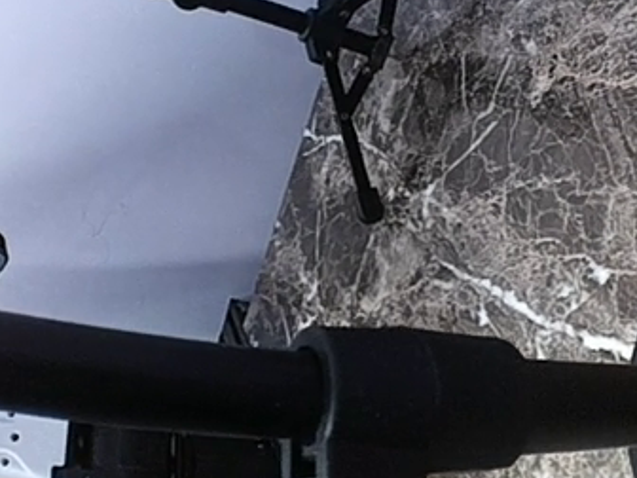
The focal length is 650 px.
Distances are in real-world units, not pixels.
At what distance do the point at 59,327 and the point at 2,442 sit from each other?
0.38m

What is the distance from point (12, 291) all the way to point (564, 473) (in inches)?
20.70

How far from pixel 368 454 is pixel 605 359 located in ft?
0.56

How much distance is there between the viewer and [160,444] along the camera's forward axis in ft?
1.33

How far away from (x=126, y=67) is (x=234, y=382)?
51.4 cm

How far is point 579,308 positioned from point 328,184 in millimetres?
274

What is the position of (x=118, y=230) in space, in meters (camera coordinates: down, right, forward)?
(-0.006, -0.187, 0.589)

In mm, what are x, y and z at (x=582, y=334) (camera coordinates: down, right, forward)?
(37, 98, 228)

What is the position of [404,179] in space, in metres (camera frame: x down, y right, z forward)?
(-0.035, 0.050, 0.377)

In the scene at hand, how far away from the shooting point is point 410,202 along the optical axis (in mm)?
366

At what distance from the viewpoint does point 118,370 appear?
0.238ft

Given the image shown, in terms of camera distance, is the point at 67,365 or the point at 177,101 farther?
the point at 177,101

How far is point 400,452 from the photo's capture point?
7.9cm

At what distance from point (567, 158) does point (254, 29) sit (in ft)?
1.24

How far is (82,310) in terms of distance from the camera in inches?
23.84

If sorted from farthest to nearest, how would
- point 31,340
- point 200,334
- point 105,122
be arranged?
point 200,334 → point 105,122 → point 31,340

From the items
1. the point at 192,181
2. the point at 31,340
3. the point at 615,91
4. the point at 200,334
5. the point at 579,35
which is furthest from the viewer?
the point at 200,334

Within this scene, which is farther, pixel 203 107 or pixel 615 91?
pixel 203 107

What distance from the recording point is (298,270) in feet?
1.66

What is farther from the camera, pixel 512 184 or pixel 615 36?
pixel 512 184

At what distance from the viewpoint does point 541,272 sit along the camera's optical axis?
258mm

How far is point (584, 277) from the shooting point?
0.23m

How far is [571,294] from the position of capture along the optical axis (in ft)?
0.78
